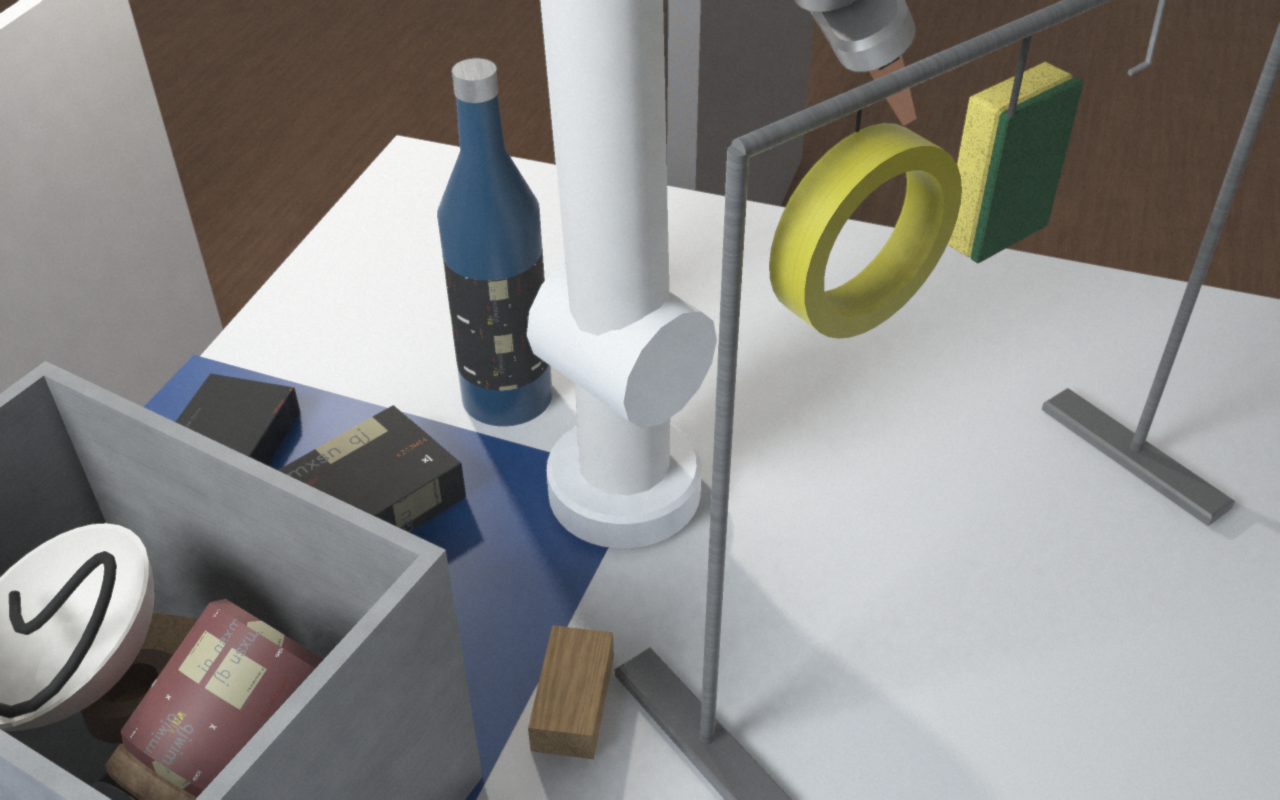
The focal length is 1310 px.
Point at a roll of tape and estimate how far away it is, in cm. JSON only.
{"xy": [832, 208], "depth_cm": 56.6}
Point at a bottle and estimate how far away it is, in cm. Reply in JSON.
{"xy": [491, 261], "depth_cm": 95.4}
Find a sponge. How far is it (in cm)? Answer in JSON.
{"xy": [1013, 160], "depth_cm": 67.7}
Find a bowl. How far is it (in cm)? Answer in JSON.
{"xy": [67, 626], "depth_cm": 76.6}
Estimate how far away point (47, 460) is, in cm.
81.0
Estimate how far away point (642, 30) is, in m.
0.713
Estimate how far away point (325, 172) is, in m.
3.011
